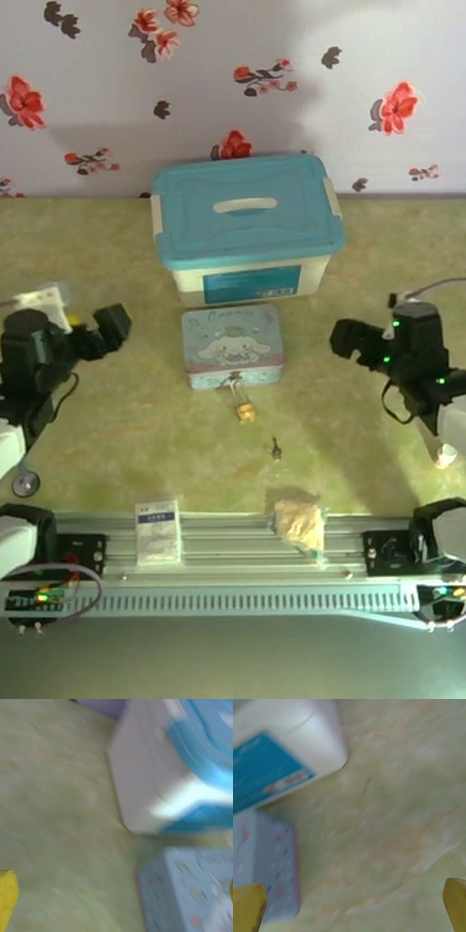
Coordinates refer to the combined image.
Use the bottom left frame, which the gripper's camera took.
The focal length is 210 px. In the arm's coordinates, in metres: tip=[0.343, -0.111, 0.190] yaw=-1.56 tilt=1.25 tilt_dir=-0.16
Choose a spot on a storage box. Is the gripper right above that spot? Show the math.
Storage box: at (202, 763)
Going straight down, the gripper lands at: (39, 928)
Gap right in the picture ≈ 0.080 m
Gap up in the picture ≈ 0.116 m
Picture right, in the arm's axes = (cos(yaw), sin(yaw)) = (cos(-1.56), sin(-1.56)) = (0.011, -1.000)
Picture up, in the arm's axes = (-sin(yaw), cos(yaw)) = (1.000, 0.011)
Move = gap right · picture right + gap up · picture up = 0.080 · (0.011, -1.000) + 0.116 · (1.000, 0.011) = (0.117, -0.079) m
Target = tip + move = (0.343, -0.111) + (0.117, -0.079) = (0.460, -0.190) m
Distance to move = √(0.117² + (-0.079)²) = 0.141 m
Lined up (within 0.02 m)? 0.141 ≥ 0.02, so no
